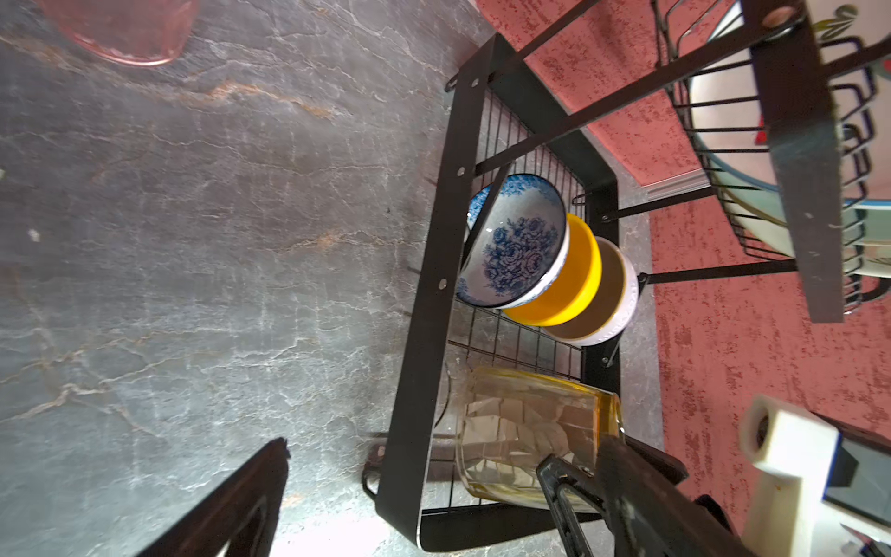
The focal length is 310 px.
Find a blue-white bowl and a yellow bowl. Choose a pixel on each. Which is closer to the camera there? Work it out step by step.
Blue-white bowl: at (518, 256), depth ≈ 30.6 cm
Yellow bowl: at (564, 300), depth ≈ 27.5 cm
Depths: 27.5 < 30.6
Closer to the camera: yellow bowl
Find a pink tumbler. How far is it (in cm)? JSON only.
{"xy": [134, 31], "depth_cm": 18.6}
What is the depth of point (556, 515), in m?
0.168
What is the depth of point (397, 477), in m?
0.202
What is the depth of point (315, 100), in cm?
25.4
